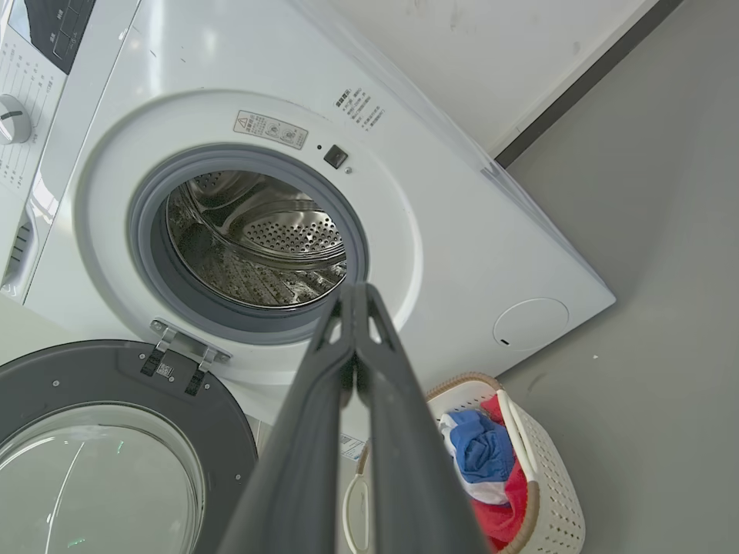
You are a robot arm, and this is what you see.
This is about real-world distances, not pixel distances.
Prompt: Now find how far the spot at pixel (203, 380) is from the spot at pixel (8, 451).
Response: 25.7 centimeters

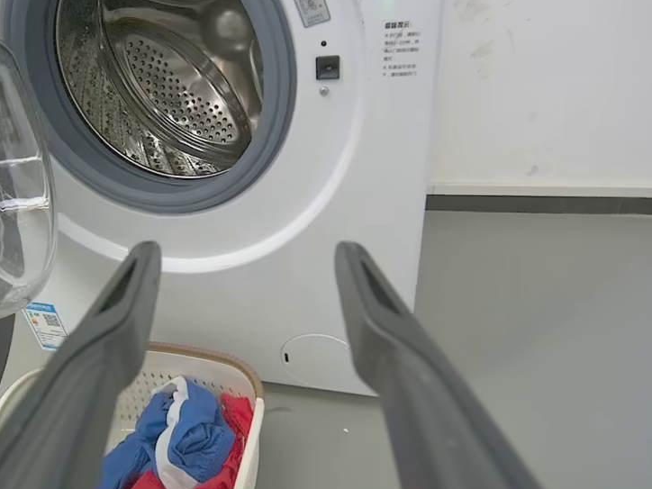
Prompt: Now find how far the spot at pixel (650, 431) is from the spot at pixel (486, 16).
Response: 74.1 centimeters

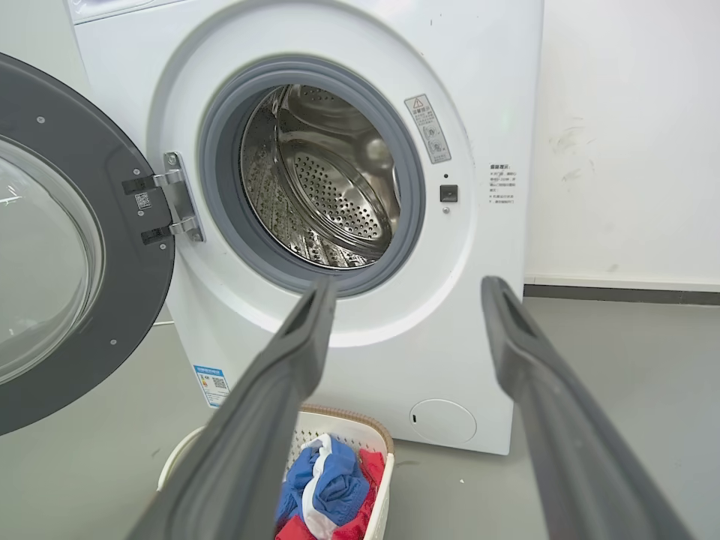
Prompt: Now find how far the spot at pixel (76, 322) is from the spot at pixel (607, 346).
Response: 103.9 centimeters

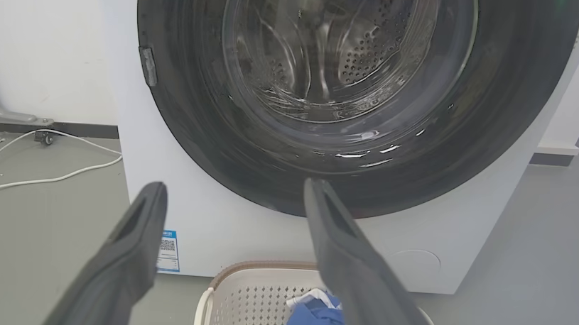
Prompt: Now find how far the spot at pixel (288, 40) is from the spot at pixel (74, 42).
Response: 83.2 centimeters

